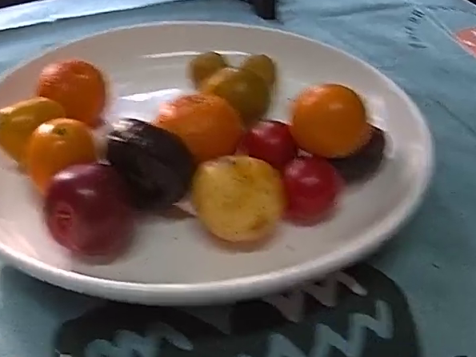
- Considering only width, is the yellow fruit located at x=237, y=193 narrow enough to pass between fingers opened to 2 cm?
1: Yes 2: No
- 2
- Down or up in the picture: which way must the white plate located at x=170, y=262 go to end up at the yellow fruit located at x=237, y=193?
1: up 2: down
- 1
